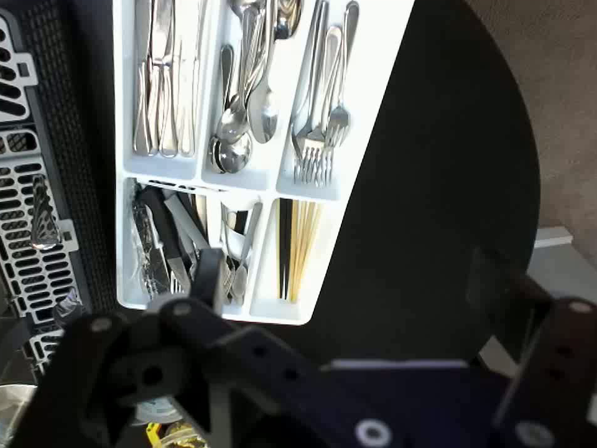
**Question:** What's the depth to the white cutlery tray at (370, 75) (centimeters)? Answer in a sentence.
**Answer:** In camera coordinates, the white cutlery tray at (370, 75) has a depth of 53.0 centimeters.

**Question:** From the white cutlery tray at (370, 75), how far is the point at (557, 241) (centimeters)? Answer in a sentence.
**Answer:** The actual distance between the white cutlery tray at (370, 75) and the point at (557, 241) is close to 135.6 centimeters.

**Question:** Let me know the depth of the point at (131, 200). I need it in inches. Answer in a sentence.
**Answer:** The camera sees the point at (131, 200) at a depth of 22.0 inches.

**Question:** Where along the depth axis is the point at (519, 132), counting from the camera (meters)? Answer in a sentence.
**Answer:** The camera is separated from the point at (519, 132) by 0.602 meters.

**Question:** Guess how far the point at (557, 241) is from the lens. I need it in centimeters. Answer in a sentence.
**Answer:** From the viewpoint of this photo, the point at (557, 241) is 161.0 centimeters away.

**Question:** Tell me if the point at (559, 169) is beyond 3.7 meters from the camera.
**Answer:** no

